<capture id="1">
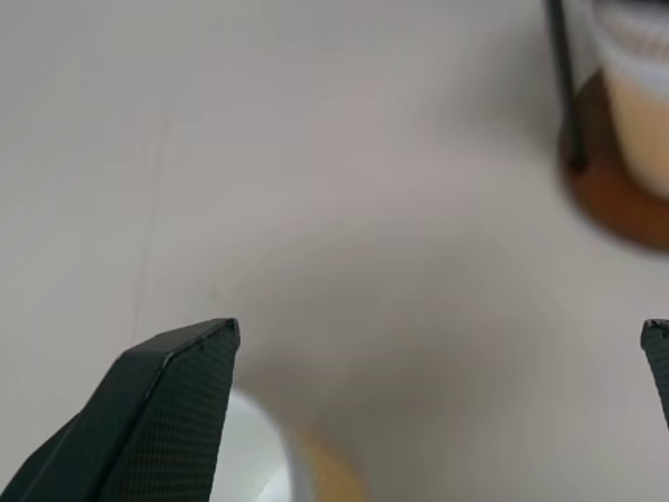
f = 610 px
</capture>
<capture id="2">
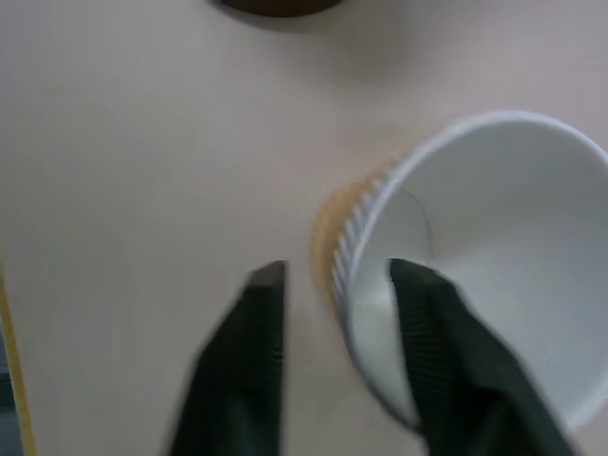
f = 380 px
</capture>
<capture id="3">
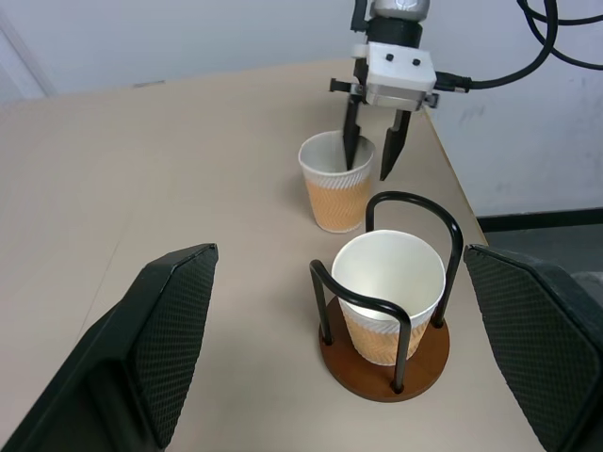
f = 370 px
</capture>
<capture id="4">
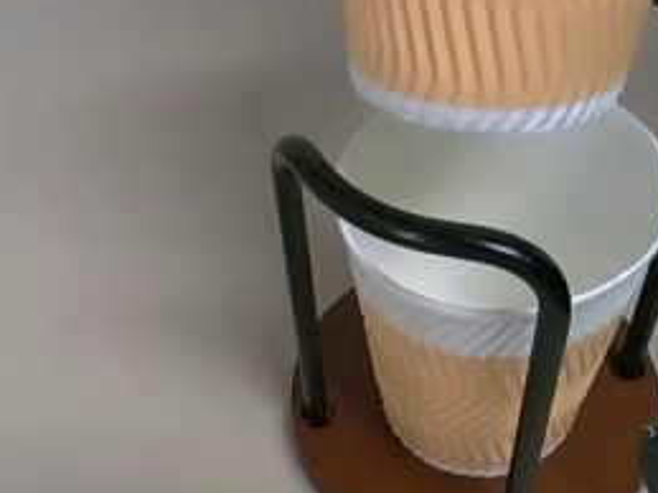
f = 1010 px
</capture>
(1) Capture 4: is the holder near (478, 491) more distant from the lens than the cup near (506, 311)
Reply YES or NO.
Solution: YES.
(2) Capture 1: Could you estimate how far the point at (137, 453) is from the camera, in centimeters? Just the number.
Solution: 6.5
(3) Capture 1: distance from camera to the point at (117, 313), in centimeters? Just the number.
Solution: 33.4
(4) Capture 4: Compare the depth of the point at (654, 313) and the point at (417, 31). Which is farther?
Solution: point at (654, 313)
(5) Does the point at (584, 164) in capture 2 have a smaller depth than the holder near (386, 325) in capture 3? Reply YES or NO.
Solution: YES.
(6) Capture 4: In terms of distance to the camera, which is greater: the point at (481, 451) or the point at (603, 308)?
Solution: point at (481, 451)
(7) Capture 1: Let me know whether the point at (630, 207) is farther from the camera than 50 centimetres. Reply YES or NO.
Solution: NO.
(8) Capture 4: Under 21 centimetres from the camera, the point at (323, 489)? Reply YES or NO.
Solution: NO.
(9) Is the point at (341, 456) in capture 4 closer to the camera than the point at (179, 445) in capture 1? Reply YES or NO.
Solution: NO.
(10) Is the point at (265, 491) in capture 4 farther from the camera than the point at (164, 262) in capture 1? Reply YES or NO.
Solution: NO.
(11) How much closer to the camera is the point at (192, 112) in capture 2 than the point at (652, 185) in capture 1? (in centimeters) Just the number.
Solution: 8.7
